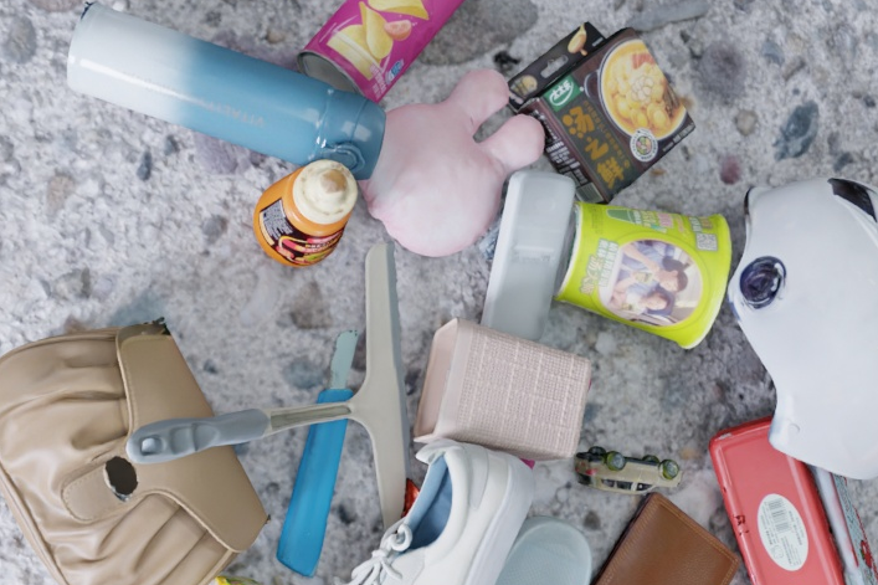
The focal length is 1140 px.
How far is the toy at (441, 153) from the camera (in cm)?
89.2
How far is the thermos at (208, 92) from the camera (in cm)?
81.0
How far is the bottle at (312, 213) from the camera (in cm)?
80.2
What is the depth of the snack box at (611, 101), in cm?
94.8
